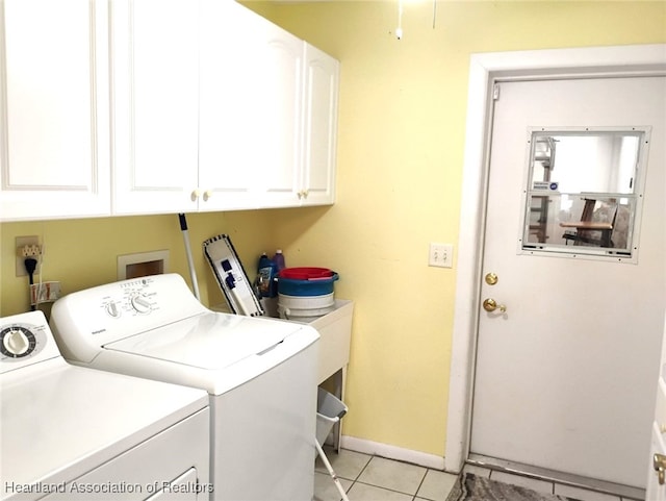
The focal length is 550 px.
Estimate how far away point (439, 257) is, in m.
2.621
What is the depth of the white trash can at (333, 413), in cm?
254.7
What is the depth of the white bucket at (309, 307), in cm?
257.2
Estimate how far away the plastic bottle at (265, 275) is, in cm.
276.6
